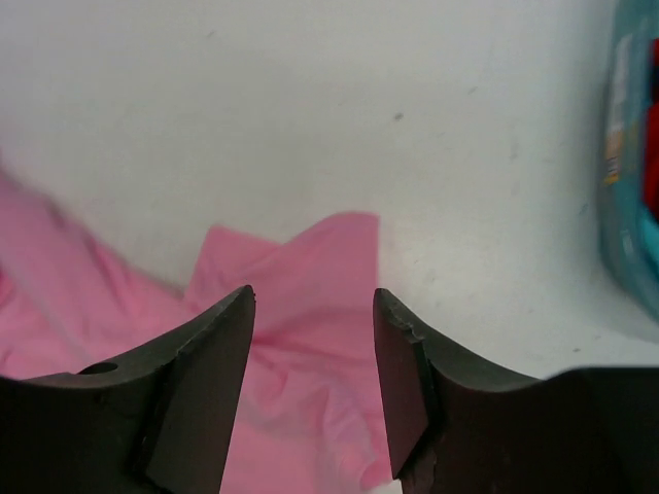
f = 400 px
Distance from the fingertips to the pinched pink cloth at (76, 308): 345 mm.
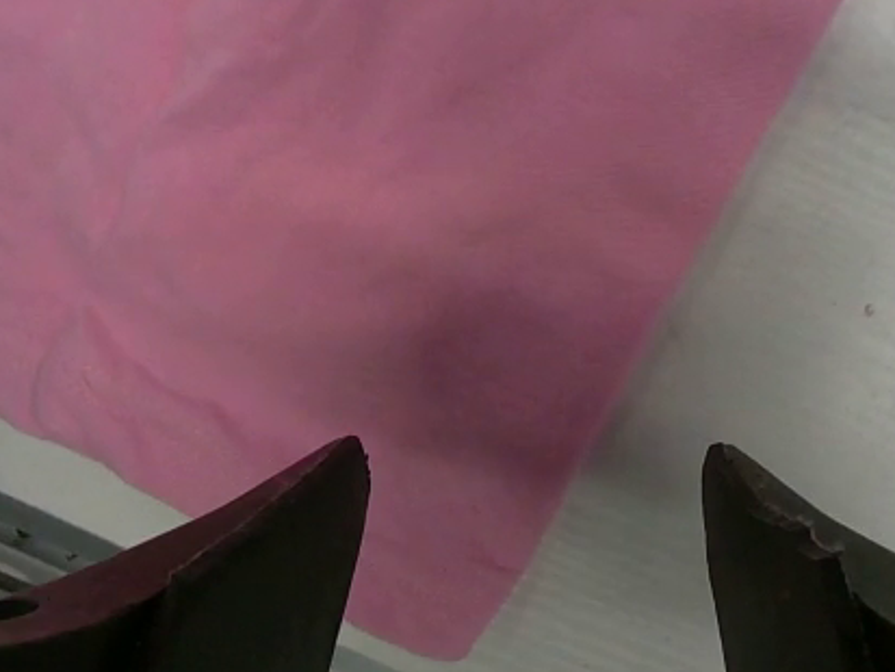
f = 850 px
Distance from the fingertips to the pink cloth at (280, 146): 82 mm.
